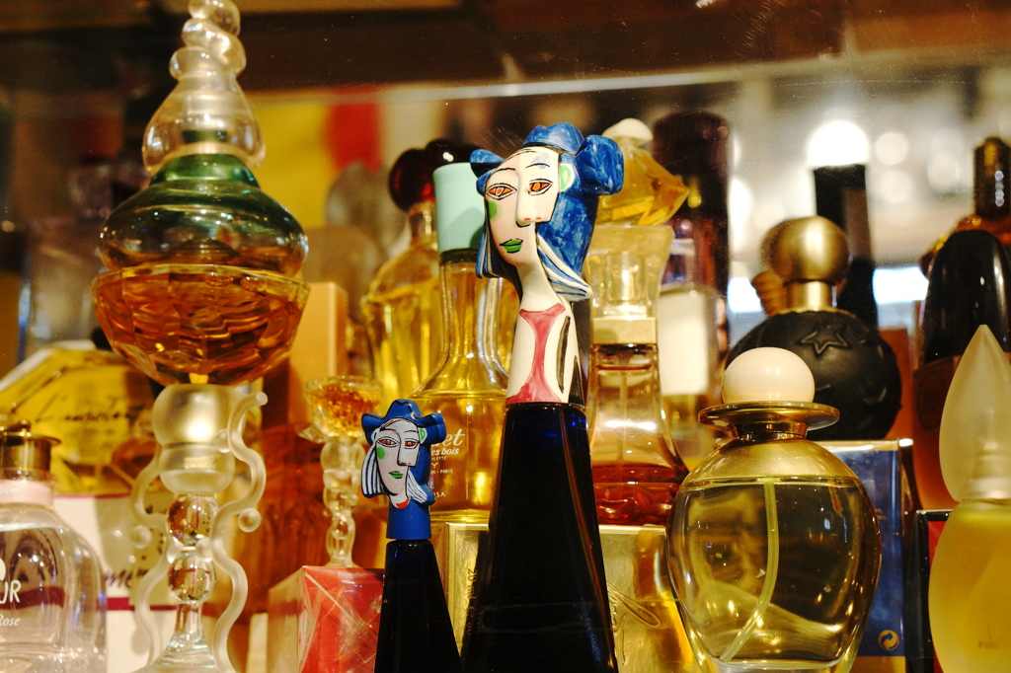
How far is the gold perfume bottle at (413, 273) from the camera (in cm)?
68.5
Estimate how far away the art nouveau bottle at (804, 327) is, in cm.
67.0
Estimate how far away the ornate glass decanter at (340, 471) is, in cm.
62.0
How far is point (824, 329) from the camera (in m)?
0.64
